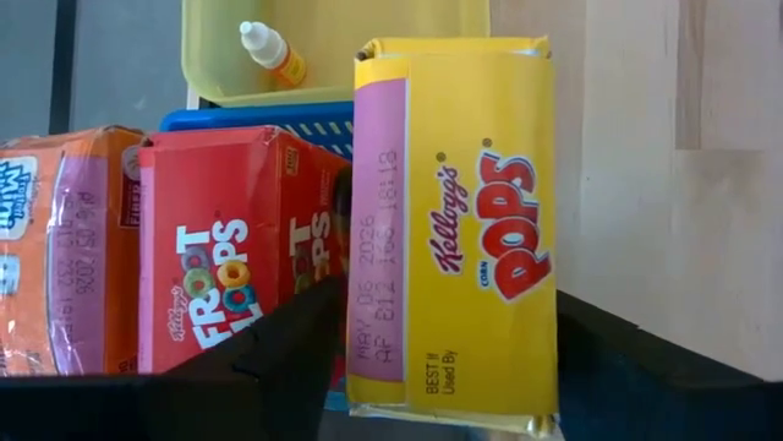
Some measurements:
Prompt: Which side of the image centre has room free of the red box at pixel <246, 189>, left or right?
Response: right

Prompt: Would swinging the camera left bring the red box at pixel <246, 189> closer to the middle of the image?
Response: yes

